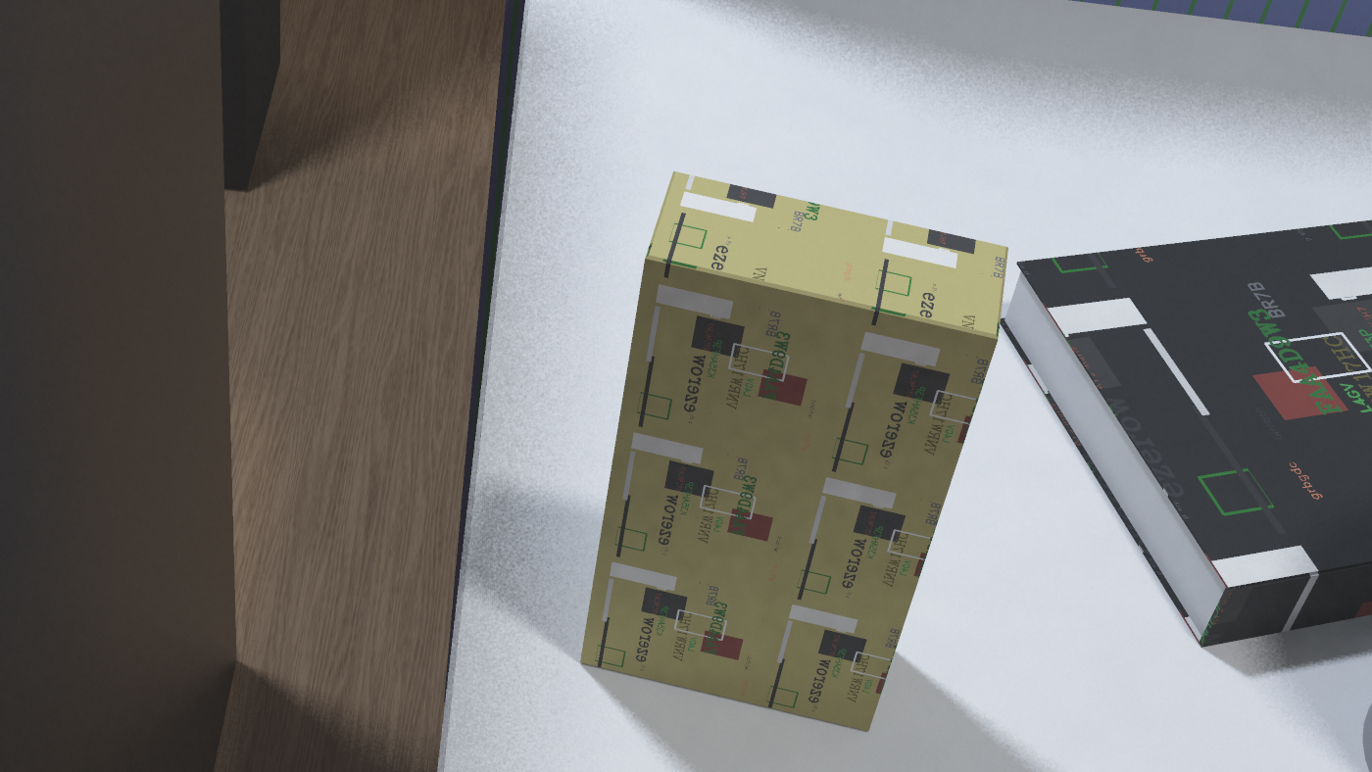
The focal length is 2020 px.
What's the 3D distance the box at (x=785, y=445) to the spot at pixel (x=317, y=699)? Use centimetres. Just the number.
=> 86.1
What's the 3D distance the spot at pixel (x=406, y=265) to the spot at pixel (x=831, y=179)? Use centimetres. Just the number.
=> 88.5
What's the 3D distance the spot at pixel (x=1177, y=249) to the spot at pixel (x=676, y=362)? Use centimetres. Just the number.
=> 32.0
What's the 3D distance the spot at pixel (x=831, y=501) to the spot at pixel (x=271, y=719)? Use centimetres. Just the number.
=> 84.8
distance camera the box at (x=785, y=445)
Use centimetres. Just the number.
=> 57.0
